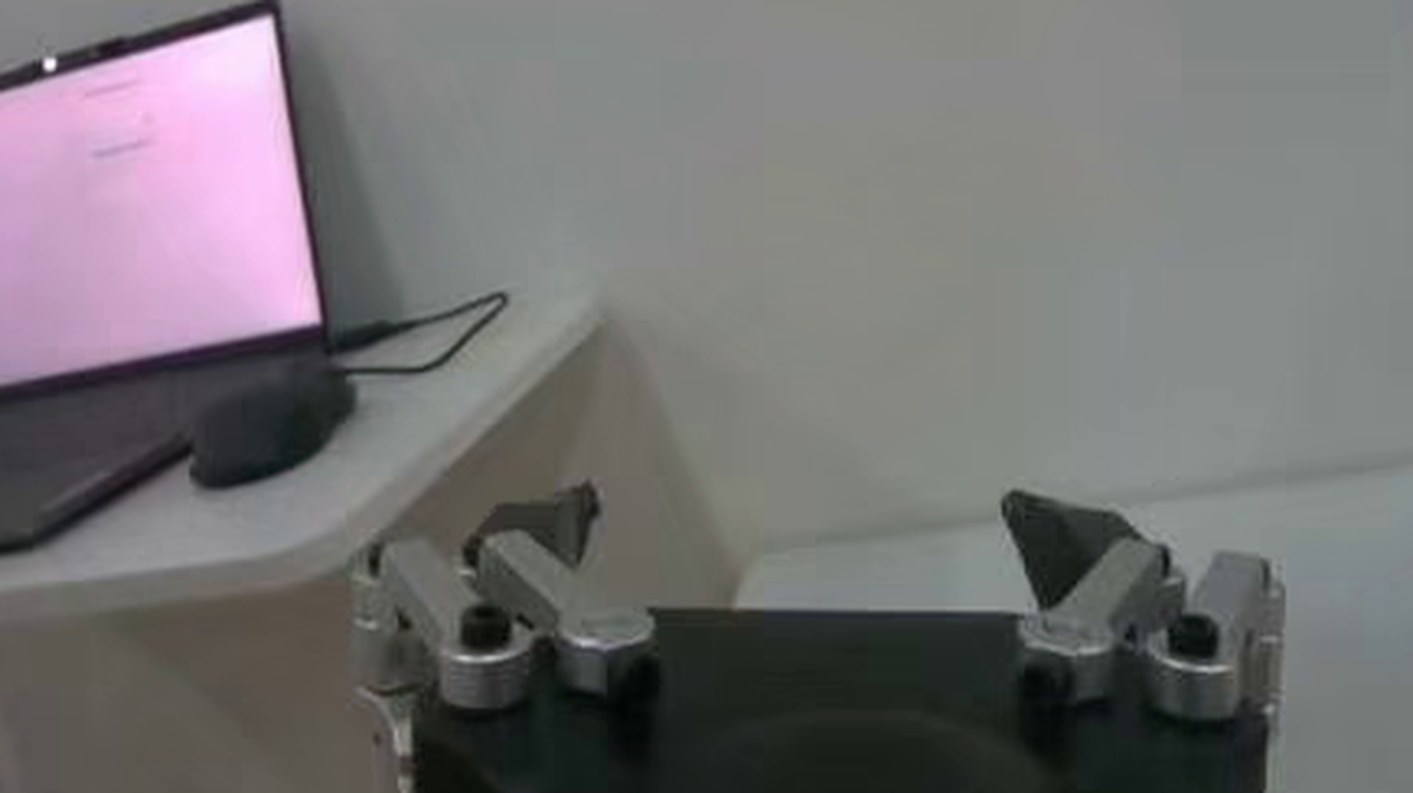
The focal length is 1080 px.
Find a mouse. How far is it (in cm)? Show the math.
Pixel: (269, 422)
Endpoints: (192, 464), (351, 381)
Span in the image = √((351 - 192)² + (464 - 381)²) = 179 px
Real span ≈ 8.8 cm
Distance = focal length · real span / span in the image = 1080 · 8.8 / 179 = 53.1 cm
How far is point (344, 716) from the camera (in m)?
0.866
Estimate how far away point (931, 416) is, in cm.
71.8
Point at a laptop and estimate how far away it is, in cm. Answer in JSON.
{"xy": [63, 282], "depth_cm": 77.8}
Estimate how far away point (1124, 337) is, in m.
0.681
